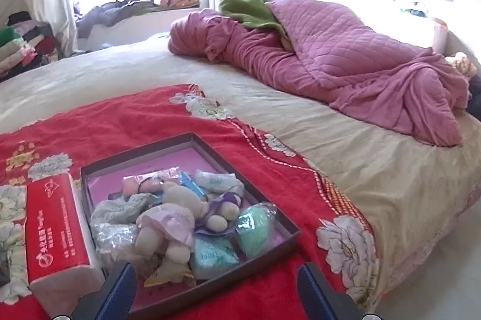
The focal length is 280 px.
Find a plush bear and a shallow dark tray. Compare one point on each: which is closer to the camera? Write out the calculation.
Plush bear: at (171, 220), depth ≈ 27.5 cm
Shallow dark tray: at (288, 233), depth ≈ 35.2 cm
Depths: 27.5 < 35.2
Answer: plush bear
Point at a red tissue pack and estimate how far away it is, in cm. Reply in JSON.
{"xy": [58, 227], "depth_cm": 27.2}
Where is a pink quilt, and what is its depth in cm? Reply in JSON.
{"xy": [338, 64], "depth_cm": 72.4}
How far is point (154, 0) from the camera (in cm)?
258.0
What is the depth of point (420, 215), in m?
0.42
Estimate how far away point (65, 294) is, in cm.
24.1
